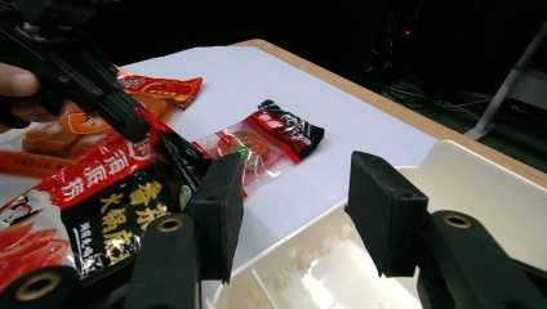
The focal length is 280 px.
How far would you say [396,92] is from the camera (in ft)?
6.160

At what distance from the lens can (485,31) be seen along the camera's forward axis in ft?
5.205

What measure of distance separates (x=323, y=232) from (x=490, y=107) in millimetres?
1632

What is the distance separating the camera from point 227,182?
0.079m

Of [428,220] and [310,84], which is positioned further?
[310,84]

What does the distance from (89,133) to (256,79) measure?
0.281 meters

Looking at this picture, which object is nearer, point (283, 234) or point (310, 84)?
point (283, 234)

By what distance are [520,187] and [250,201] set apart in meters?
0.230

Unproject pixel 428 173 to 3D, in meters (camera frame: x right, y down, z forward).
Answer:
(0.146, 0.018, 0.261)

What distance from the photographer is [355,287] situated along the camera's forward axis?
23.2 centimetres

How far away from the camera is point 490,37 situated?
1.588m

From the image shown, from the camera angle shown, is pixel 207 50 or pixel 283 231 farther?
pixel 207 50

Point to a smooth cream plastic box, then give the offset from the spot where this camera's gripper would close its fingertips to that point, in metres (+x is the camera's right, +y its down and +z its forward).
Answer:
(490, 193), offset (0.168, 0.025, 0.113)

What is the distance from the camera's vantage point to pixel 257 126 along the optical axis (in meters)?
0.379

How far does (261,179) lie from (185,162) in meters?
0.140

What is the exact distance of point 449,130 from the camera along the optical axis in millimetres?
436

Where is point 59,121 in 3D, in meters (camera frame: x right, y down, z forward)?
(-0.269, -0.041, 0.351)

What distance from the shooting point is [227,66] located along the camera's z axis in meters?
0.552
